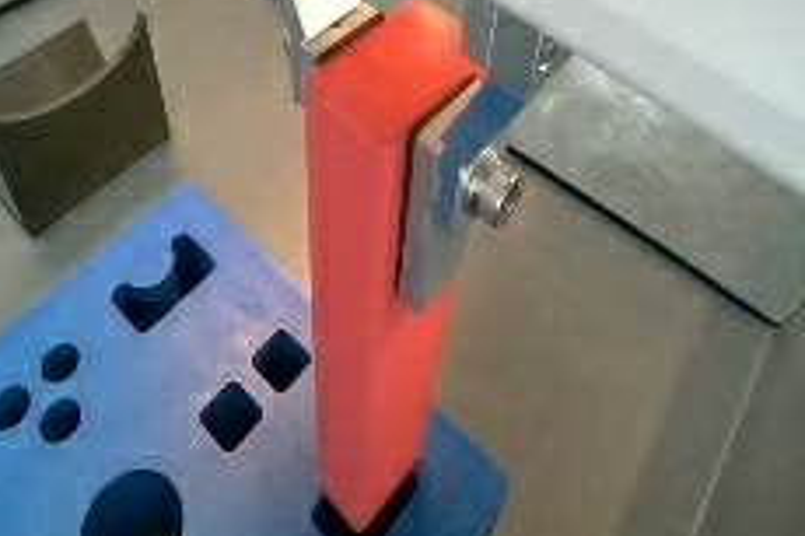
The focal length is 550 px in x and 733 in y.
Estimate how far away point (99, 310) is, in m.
0.283
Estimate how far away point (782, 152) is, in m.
0.062
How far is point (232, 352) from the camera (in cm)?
27.2
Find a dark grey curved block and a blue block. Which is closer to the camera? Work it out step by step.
Dark grey curved block: pixel (54, 124), depth: about 35.5 cm
Blue block: pixel (113, 499), depth: about 24.4 cm
Comparison: 24.4 < 35.5
Closer: blue block
